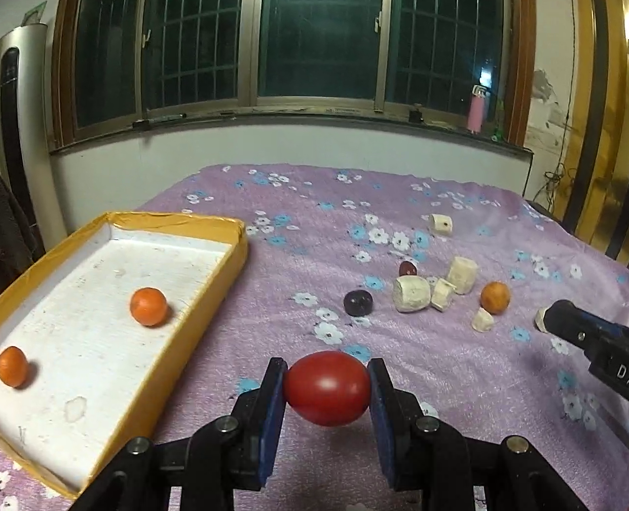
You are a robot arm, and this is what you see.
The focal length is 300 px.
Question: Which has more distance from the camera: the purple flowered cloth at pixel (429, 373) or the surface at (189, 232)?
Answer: surface at (189, 232)

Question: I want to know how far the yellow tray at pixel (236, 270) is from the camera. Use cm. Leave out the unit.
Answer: 29.3

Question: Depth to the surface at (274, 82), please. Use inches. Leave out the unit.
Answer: 50.6

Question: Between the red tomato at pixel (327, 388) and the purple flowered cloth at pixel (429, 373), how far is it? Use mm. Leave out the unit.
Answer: 140

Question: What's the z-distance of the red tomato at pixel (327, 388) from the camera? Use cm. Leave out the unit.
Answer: 9.4

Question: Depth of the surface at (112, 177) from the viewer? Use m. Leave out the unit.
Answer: 1.391

